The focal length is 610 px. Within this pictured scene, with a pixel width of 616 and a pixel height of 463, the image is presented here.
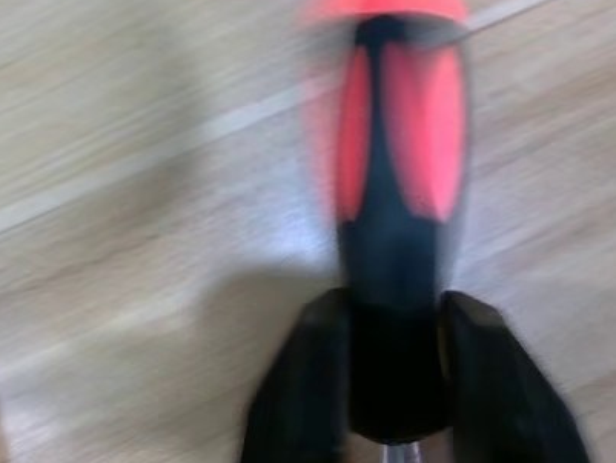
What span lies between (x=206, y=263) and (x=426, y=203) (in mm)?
45

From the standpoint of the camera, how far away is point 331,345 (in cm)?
9.8

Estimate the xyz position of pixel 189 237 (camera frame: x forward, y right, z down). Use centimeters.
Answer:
(12.4, -2.4, 0.1)

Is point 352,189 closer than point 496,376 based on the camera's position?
No

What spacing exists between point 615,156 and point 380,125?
5.0 centimetres

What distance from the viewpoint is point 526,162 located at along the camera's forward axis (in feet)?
0.40

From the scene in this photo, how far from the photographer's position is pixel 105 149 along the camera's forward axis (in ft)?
0.42

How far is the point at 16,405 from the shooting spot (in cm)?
12.2

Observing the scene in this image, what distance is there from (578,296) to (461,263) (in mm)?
25

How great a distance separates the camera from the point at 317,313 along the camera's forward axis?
10.8 centimetres

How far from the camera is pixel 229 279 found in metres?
0.12

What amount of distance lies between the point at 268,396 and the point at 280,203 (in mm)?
46

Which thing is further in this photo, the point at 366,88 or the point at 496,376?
the point at 366,88

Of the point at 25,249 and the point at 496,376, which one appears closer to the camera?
the point at 496,376

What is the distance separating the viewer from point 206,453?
11.8cm

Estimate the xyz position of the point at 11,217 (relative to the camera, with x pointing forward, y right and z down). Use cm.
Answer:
(12.7, -6.0, -0.3)

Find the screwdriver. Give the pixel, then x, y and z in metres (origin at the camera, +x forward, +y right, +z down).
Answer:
(395, 202), at (0.115, 0.017, -0.005)

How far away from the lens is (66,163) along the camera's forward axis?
128 millimetres
